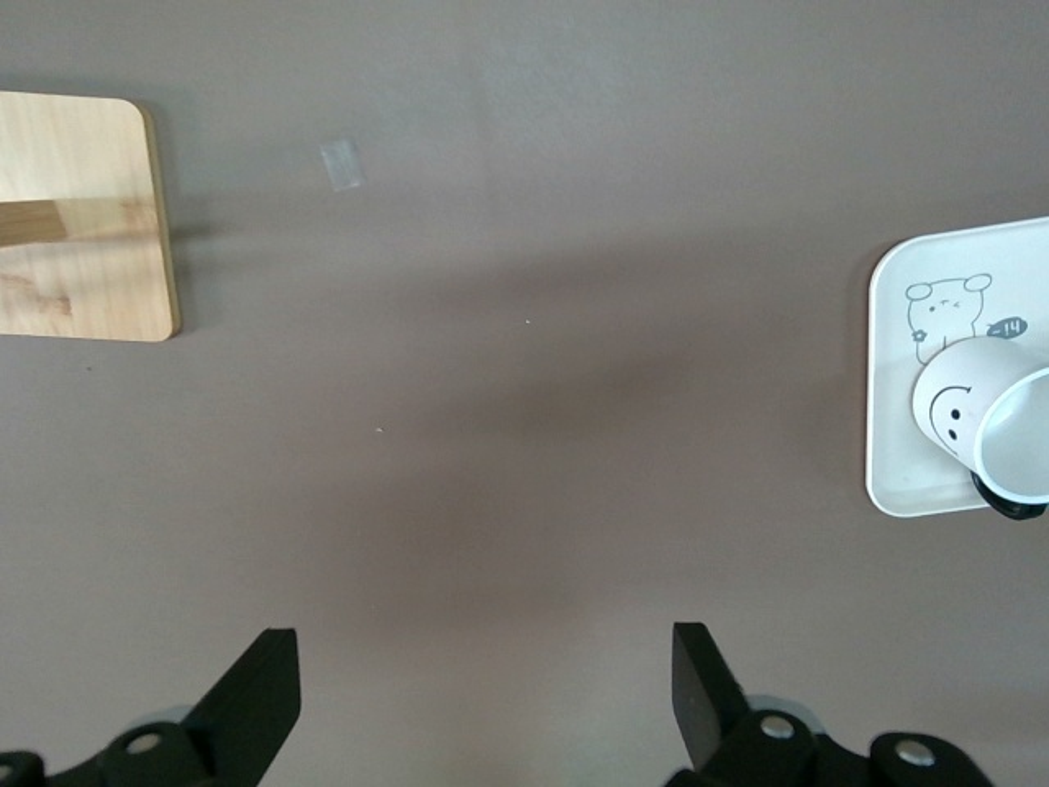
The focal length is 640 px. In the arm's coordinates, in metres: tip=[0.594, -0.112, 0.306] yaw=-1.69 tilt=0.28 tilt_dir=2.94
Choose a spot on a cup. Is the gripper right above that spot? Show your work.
Cup: at (980, 394)
Spot straight below the gripper: (523, 328)
Gap right in the image ≈ 0.291 m
Gap up in the image ≈ -0.031 m
Image right, in the arm's axes = (cos(yaw), sin(yaw)) = (cos(-1.69), sin(-1.69)) = (-0.119, -0.993)
Image up, in the arm's axes = (-sin(yaw), cos(yaw)) = (0.993, -0.119)
Move = gap right × image right + gap up × image up = 0.291 × (-0.119, -0.993) + (-0.031) × (0.993, -0.119) = (-0.065, -0.285) m
Target = tip + move = (0.594, -0.112) + (-0.065, -0.285) = (0.529, -0.397) m
Length of the move = √((-0.065)² + (-0.285)²) = 0.292 m
Lined up (within 0.02 m)? 0.292 ≥ 0.02, so no
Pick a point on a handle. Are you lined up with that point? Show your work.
Handle: at (1010, 509)
Spot straight below the gripper: (523, 328)
Gap right in the image ≈ 0.341 m
Gap up in the image ≈ -0.122 m
Image right, in the arm's axes = (cos(yaw), sin(yaw)) = (cos(-1.69), sin(-1.69)) = (-0.119, -0.993)
Image up, in the arm's axes = (-sin(yaw), cos(yaw)) = (0.993, -0.119)
Move = gap right × image right + gap up × image up = 0.341 × (-0.119, -0.993) + (-0.122) × (0.993, -0.119) = (-0.162, -0.324) m
Target = tip + move = (0.594, -0.112) + (-0.162, -0.324) = (0.432, -0.436) m
Length of the move = √((-0.162)² + (-0.324)²) = 0.362 m
Lined up (within 0.02 m)? 0.362 ≥ 0.02, so no
